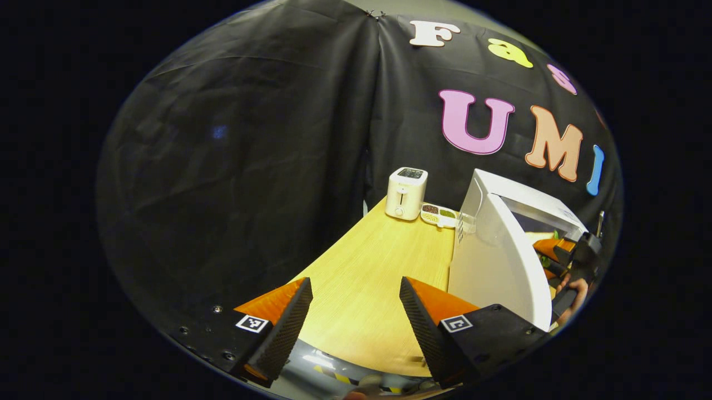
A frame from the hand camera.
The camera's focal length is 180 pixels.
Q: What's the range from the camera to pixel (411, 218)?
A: 60.8 cm
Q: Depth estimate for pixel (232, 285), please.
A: 36.9 cm
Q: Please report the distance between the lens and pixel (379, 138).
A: 76.8 cm
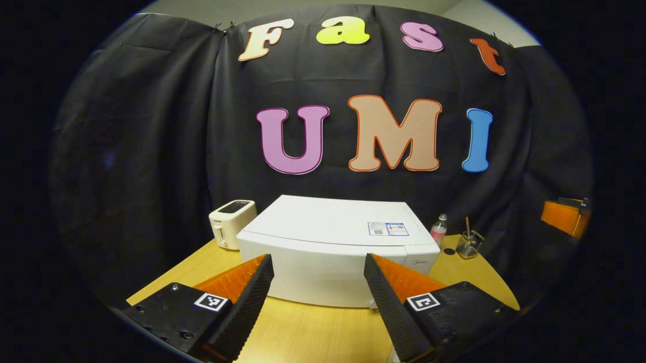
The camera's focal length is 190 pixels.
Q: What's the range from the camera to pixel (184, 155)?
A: 66.3 cm
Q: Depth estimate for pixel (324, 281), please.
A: 30.8 cm
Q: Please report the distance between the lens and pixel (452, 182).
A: 58.2 cm
